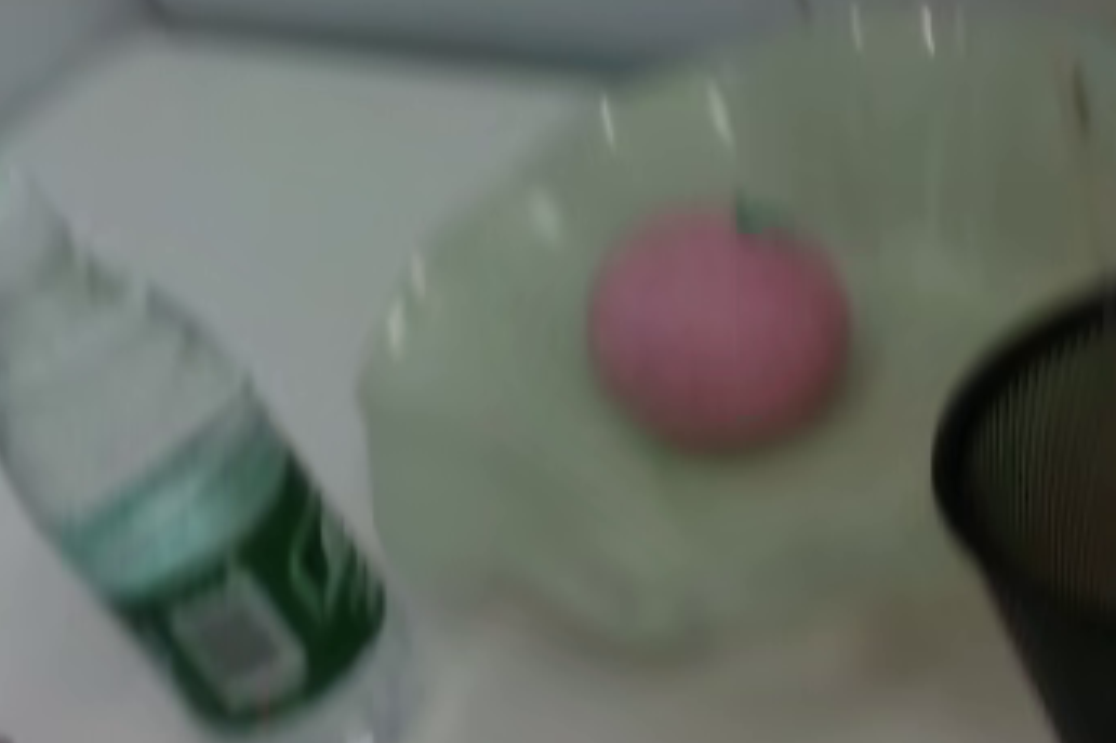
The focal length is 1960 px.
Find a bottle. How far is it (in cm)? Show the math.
Location: (176, 504)
Opposite edges: (65, 559), (260, 397)
Size in pixels = √((260 − 65)² + (559 − 397)²) = 254 px
Actual size ≈ 5.7 cm
Distance from the camera = focal length × actual size ÷ size in pixels = 1960 × 5.7 ÷ 254 = 44.0 cm
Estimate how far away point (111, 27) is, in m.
0.95
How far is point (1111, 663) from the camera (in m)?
0.30
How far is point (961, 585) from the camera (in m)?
0.44
